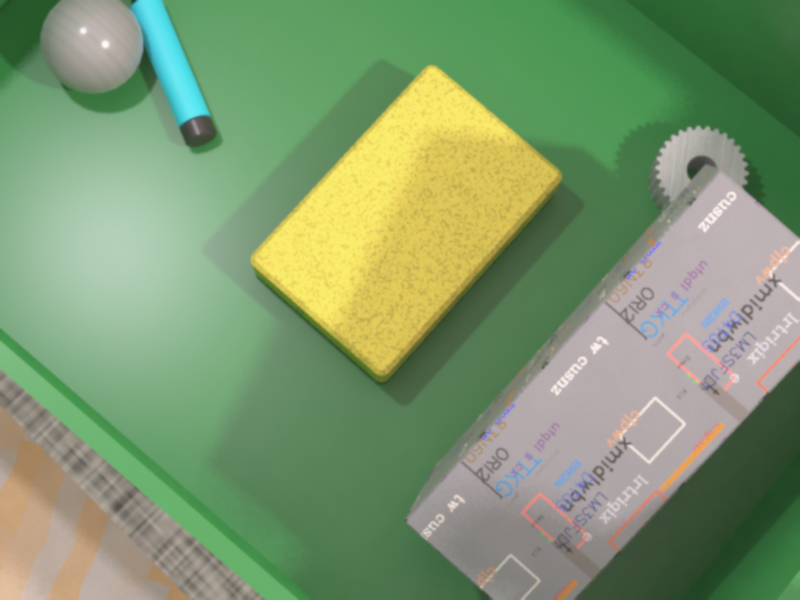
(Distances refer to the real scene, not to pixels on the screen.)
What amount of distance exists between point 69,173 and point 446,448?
7.91 inches

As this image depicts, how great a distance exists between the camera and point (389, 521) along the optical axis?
66.6cm

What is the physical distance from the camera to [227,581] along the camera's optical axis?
0.663 meters

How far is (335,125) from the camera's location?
698 mm

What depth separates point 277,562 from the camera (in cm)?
66.2

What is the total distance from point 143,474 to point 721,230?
0.686ft

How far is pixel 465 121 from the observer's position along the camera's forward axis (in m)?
0.669

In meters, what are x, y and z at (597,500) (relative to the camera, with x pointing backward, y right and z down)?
(-0.559, 0.069, 0.070)

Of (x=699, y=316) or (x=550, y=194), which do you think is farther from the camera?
(x=550, y=194)

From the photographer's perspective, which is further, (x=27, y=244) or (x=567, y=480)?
(x=27, y=244)

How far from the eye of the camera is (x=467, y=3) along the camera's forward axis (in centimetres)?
71.0

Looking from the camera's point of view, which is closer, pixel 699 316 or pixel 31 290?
pixel 699 316

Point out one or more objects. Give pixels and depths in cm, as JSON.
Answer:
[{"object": "sponge", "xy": [406, 224], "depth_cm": 66.0}]

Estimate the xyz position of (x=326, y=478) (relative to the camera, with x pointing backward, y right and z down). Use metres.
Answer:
(-0.669, -0.031, 0.074)

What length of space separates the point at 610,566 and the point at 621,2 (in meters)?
0.247

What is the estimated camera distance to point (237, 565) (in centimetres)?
49.7

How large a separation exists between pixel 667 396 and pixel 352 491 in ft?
0.549

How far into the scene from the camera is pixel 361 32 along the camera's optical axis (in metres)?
0.707
